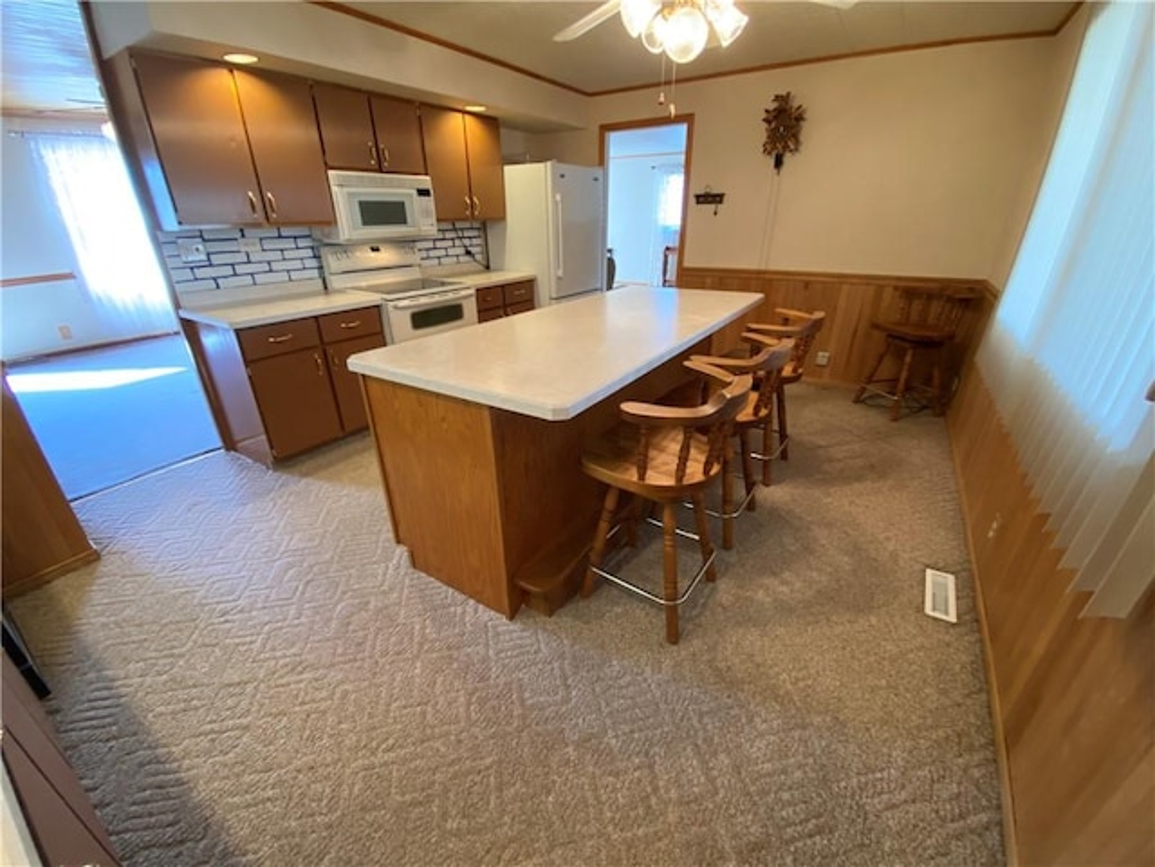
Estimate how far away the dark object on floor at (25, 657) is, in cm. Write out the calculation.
Endpoints: (0, 609), (46, 699)
True size: about 31.0 cm
Size in the image = sqrt((46 - 0)^2 + (699 - 609)^2) = 101 px
Focal length: about 480 px
Distance from the camera = focal length * true size / size in the image = 480 * 31.0 / 101 = 147.3 cm
